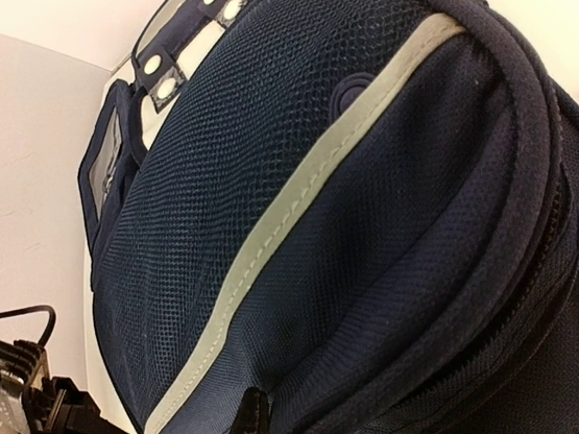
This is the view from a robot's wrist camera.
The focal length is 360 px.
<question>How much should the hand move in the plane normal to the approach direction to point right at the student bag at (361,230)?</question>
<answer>Right: 17mm; up: 44mm.</answer>
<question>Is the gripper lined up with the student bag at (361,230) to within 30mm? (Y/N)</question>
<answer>N.</answer>
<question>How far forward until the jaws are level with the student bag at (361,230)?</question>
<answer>21mm.</answer>
